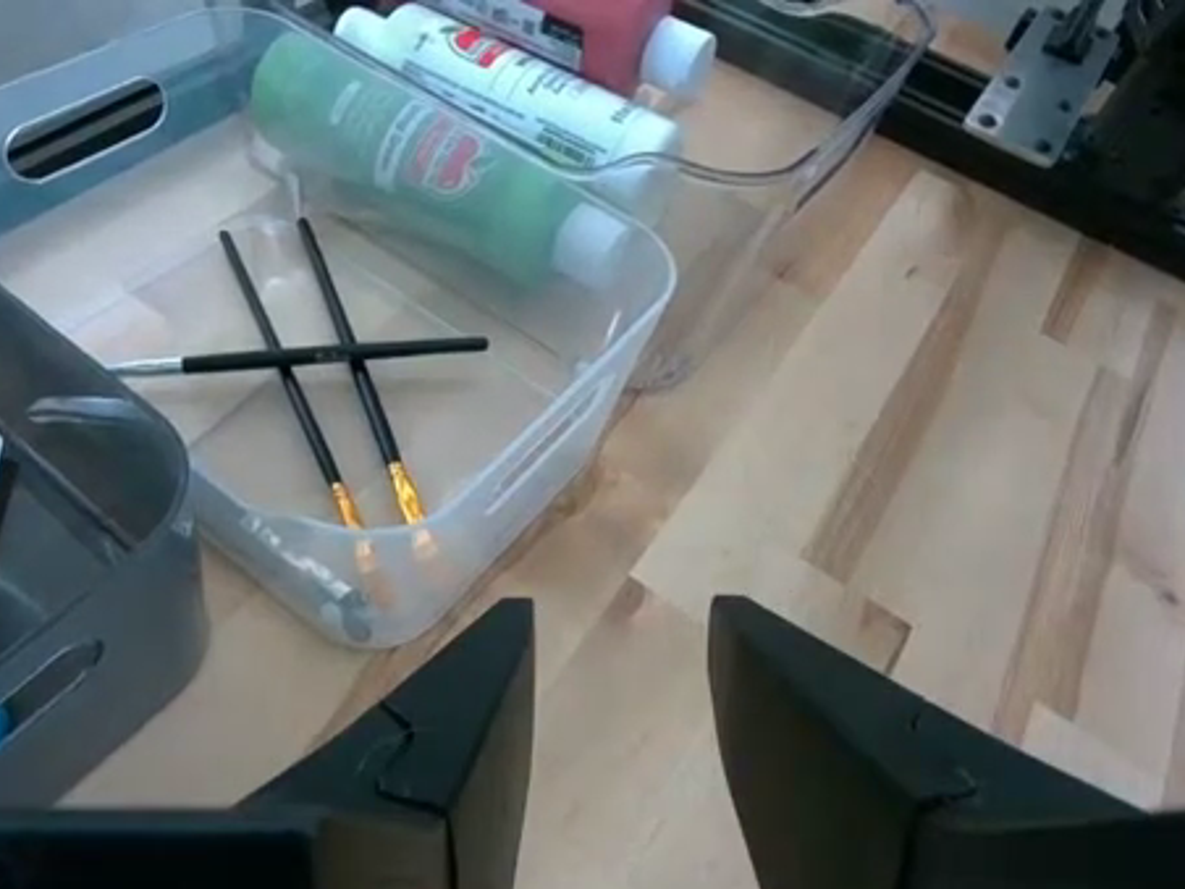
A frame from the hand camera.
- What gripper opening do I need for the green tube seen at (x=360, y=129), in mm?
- 48 mm
